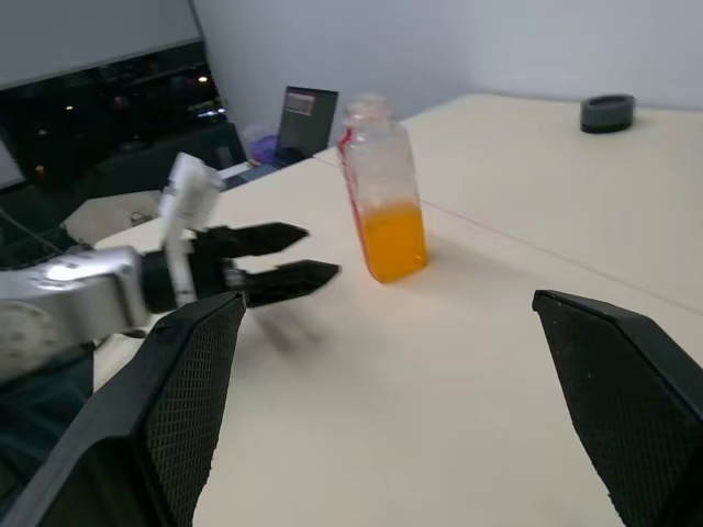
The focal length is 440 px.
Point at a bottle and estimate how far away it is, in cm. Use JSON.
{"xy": [375, 145], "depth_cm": 34.6}
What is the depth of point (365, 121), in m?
0.349
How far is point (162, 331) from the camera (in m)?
0.074
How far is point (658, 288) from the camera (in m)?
0.310
